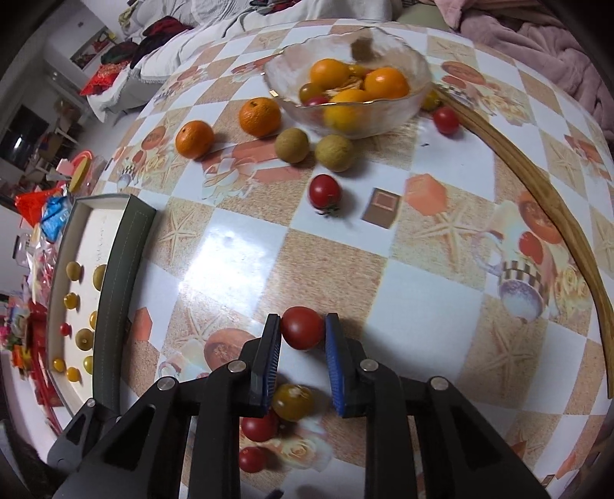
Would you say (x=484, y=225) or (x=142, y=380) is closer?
(x=484, y=225)

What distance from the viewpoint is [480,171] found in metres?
0.124

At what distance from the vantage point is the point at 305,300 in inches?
5.44

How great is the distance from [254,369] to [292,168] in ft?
0.455

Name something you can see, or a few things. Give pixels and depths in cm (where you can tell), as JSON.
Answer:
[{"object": "red cherry tomato", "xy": [302, 327], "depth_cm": 11.2}, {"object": "wooden hoop", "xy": [553, 207]}, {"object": "glass bowl", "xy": [415, 58]}, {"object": "tray", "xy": [115, 292], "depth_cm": 16.4}]

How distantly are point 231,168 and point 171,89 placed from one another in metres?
0.296

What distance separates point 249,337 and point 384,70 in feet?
0.703

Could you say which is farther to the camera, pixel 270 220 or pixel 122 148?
pixel 122 148

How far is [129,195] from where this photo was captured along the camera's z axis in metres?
0.166

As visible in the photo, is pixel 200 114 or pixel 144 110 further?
pixel 144 110

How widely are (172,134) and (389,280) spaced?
11.27 inches

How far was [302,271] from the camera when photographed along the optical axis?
14.3cm

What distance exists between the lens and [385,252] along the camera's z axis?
132 mm

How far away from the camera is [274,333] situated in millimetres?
102

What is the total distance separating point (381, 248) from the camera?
0.133m

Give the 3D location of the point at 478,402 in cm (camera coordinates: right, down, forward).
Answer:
(10.7, 8.5, 9.3)

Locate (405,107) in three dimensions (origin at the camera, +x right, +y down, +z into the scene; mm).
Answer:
(63, -94, 110)

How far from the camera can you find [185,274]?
0.548 ft
